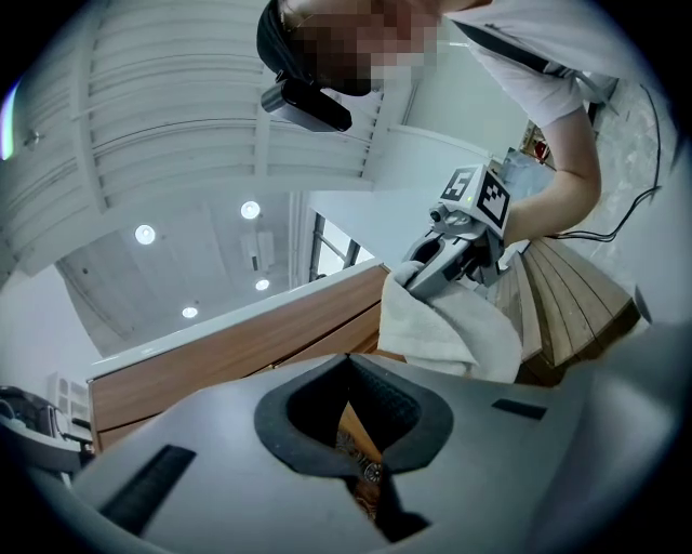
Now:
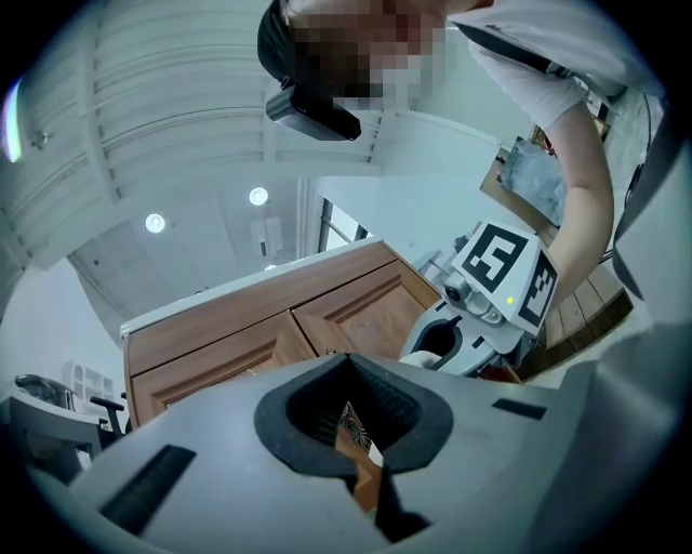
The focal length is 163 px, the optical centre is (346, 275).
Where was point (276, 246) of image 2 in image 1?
[267, 260]
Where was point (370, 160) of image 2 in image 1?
[362, 175]
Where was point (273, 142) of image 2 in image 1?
[264, 155]
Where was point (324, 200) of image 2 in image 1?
[317, 215]
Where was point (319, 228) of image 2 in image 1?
[311, 243]
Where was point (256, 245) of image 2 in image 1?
[248, 259]
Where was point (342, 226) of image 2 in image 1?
[334, 241]
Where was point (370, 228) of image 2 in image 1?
[362, 243]
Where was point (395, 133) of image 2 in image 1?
[386, 148]
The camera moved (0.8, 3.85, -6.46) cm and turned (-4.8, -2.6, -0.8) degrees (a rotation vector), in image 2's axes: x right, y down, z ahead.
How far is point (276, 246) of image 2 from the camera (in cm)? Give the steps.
Same point in image 1: (267, 260)
Lens distortion: small
Without the rotation = (267, 260) rotated by (4.8, 2.6, 0.8) degrees = (275, 245)
Shift in x = 275 - 276 = -1 px, too small to triangulate
Depth by eye ≈ 615.2 cm
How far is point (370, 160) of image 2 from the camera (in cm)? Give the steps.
Same point in image 1: (362, 175)
Lens distortion: too large to triangulate
Depth by eye ≈ 289.2 cm
